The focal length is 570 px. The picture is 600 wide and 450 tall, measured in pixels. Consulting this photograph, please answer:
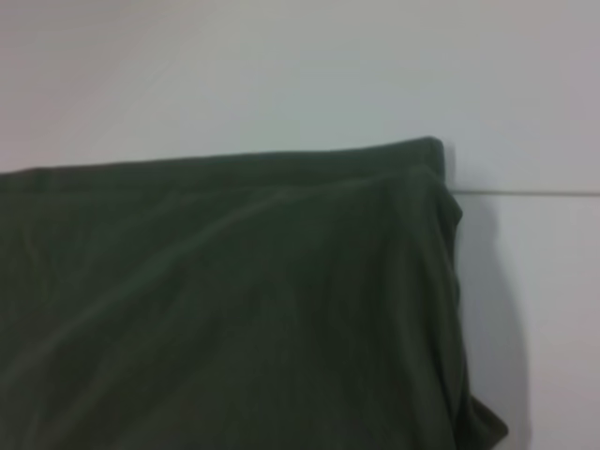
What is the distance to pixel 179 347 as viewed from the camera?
29.6 centimetres

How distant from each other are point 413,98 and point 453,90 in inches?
1.02

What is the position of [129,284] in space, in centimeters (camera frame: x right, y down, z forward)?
(-10.1, 3.3, 32.8)

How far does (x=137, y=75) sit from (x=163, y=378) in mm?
272

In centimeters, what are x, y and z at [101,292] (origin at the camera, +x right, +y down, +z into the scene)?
(-11.8, 3.8, 33.0)

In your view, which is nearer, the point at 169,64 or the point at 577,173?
the point at 577,173

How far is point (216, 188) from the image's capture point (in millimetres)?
364

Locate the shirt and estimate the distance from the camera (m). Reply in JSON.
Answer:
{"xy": [235, 300], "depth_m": 0.305}

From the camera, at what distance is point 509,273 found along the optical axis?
289 millimetres

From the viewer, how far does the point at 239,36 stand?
1.536 ft

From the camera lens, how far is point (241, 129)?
1.303 feet

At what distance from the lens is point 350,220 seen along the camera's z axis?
1.044 feet

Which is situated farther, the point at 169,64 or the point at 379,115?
the point at 169,64

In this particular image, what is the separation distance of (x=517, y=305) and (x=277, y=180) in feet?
0.523

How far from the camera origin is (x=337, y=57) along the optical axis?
42.3 centimetres

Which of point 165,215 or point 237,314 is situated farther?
point 165,215

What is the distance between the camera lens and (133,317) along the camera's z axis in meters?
0.313

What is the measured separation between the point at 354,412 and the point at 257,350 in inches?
2.26
